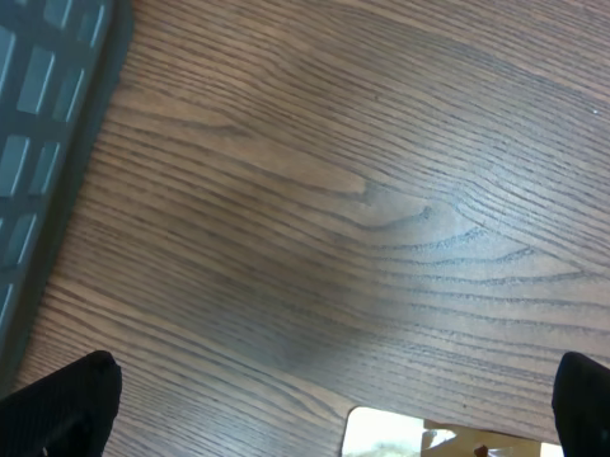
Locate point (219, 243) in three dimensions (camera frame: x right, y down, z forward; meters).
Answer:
(-0.050, 0.009, 0.246)

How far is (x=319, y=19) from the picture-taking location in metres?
0.232

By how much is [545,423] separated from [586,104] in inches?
7.26

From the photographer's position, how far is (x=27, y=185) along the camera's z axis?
19.2 centimetres

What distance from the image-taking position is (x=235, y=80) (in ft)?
0.785

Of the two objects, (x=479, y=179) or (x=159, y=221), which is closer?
(x=479, y=179)

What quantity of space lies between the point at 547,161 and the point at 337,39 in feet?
0.448

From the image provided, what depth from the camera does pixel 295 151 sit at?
0.238 meters

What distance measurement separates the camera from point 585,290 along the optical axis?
22.3cm

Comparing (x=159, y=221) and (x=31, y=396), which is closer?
(x=31, y=396)

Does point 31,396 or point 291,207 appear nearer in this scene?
point 31,396

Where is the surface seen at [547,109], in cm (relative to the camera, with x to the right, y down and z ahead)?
(13.5, -6.6, 22.0)

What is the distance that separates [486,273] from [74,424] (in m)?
0.210

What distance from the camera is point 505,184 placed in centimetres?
22.5

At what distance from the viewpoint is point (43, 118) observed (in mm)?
185

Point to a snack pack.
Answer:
(432,442)

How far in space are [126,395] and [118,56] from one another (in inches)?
7.91

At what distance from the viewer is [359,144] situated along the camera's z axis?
23.3cm
